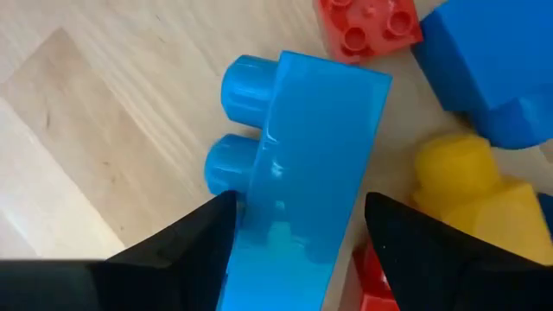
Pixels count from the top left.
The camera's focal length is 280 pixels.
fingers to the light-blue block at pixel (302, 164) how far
2.0 cm

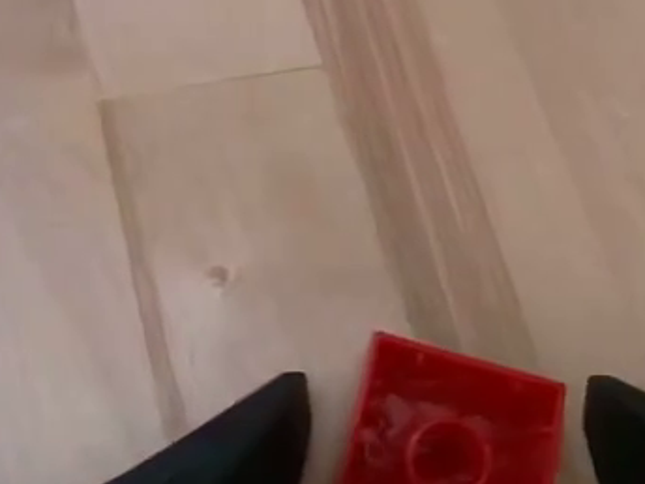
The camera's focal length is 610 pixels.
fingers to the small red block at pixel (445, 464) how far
2.2 cm

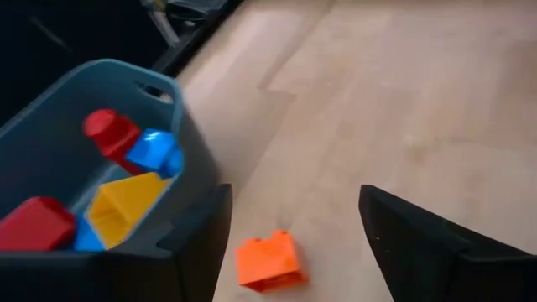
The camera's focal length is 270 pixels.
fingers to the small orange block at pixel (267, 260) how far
5.4 cm

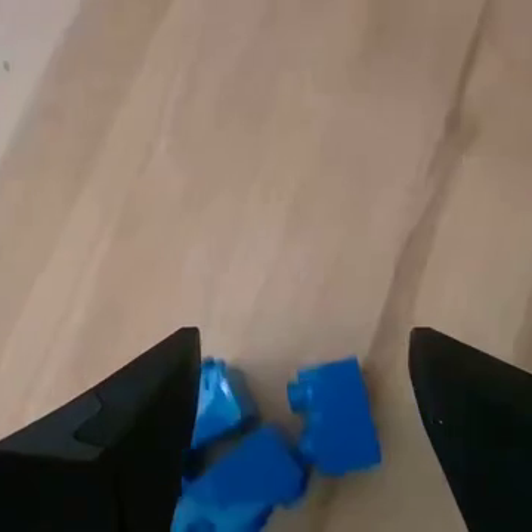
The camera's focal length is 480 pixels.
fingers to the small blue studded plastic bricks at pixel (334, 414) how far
5.1 cm

